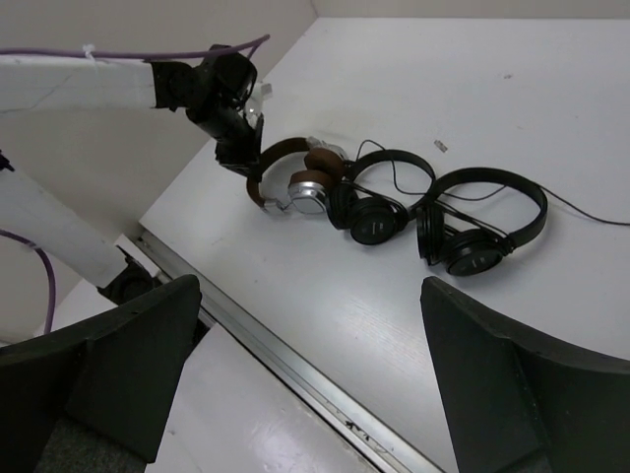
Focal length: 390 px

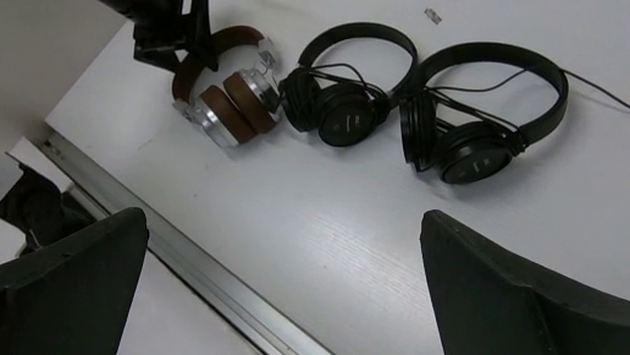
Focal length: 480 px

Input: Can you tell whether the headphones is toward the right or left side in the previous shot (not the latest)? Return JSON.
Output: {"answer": "right"}
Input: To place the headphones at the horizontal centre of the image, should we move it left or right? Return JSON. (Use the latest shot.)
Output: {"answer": "left"}
